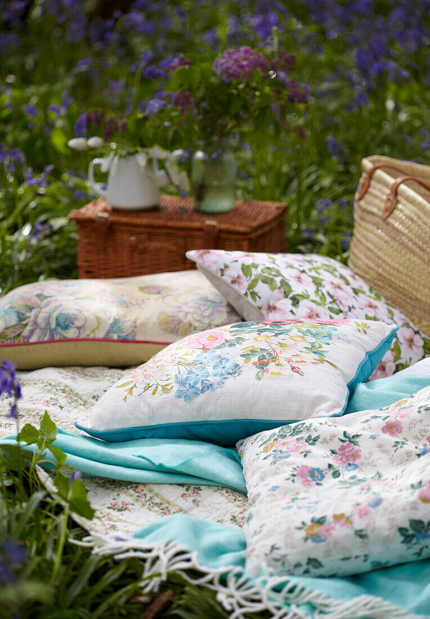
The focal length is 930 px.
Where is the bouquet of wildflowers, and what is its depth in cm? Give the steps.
Position in the image: (236, 93)
Edges: (171, 94), (306, 92)
Apparent size = sqrt((306 - 171)^2 + (94 - 92)^2) = 135 px
Real size: about 27.8 cm
Depth = focal length * real size / apparent size = 930 * 27.8 / 135 = 191.5 cm
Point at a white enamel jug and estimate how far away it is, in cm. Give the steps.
Position in the image: (131, 181)
Edges: (89, 181), (169, 181)
Apparent size = 169 - 89 = 80 px
Real size: about 17.2 cm
Depth = focal length * real size / apparent size = 930 * 17.2 / 80 = 199.9 cm
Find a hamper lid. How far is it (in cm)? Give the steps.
Position in the image: (186, 215)
Edges: (68, 215), (284, 214)
Apparent size = sqrt((284 - 68)^2 + (215 - 214)^2) = 216 px
Real size: about 46.1 cm
Depth = focal length * real size / apparent size = 930 * 46.1 / 216 = 198.5 cm
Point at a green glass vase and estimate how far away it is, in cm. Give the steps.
Position in the image: (214, 178)
Edges: (214, 142), (214, 212)
Apparent size = 212 - 142 = 70 px
Real size: about 14.9 cm
Depth = focal length * real size / apparent size = 930 * 14.9 / 70 = 198.0 cm
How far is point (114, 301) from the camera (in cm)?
170.7
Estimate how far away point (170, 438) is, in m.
1.412
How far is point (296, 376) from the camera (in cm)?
137.9
